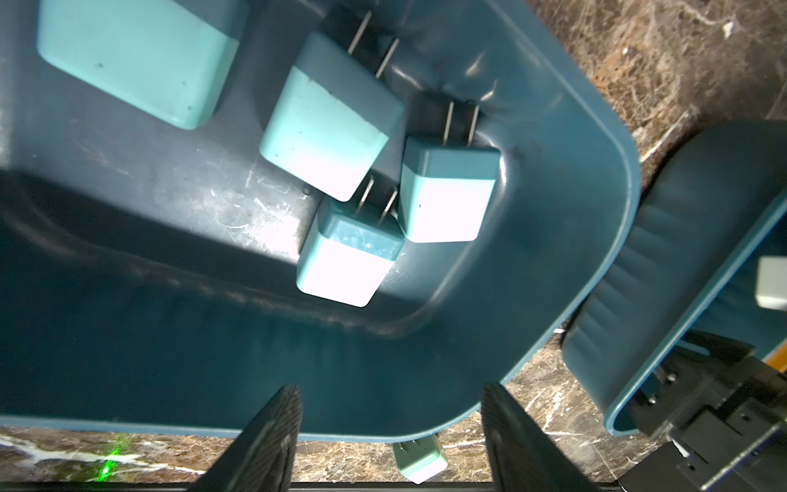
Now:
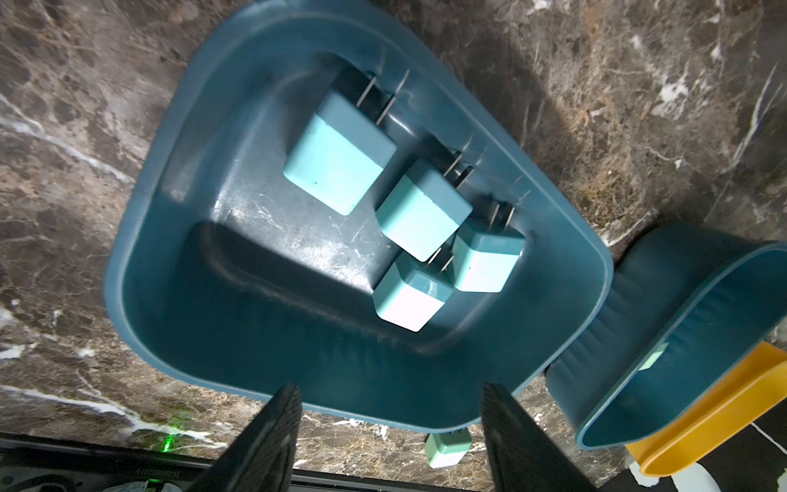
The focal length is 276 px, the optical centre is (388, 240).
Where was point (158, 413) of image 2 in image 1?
[58, 439]
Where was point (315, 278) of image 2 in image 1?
[207, 246]
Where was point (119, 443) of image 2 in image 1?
[23, 478]
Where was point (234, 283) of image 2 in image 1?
[77, 262]
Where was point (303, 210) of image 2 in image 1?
[152, 142]
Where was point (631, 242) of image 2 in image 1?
[662, 160]
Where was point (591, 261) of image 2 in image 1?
[605, 168]
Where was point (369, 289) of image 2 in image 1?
[294, 256]
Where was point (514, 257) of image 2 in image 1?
[488, 184]
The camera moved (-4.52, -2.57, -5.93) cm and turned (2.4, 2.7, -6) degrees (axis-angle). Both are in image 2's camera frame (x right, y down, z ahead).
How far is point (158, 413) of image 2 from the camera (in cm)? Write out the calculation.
In image 1: (58, 439)
Lens distortion: small, but non-square pixels can throw off triangulation
Depth by eye ≈ 21.4 cm
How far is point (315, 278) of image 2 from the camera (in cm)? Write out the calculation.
In image 1: (207, 246)
Lens distortion: small
Without the rotation = (207, 246) rotated by (-2.4, -2.7, 6) degrees = (188, 238)
Disparity in x = 188 - 315 = -127 px
Pixels from centre = 188 - 388 = -200 px
Depth = (focal length × move right - pixels from centre × move ahead) / disparity = (276 × (-4.52) - (-200) × (-5.93)) / (-127) = (-1247.52 - 1186) / (-127) = -2433.52 / (-127) = 19.2 cm
